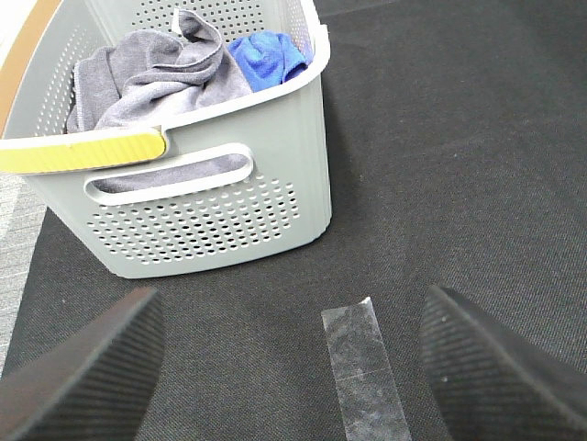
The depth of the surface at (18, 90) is 390 mm.
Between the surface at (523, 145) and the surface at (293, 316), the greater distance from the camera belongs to the surface at (523, 145).
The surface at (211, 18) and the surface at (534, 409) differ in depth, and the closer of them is the surface at (534, 409).
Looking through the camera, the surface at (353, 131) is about 539 mm away.
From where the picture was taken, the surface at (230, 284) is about 428 mm away.
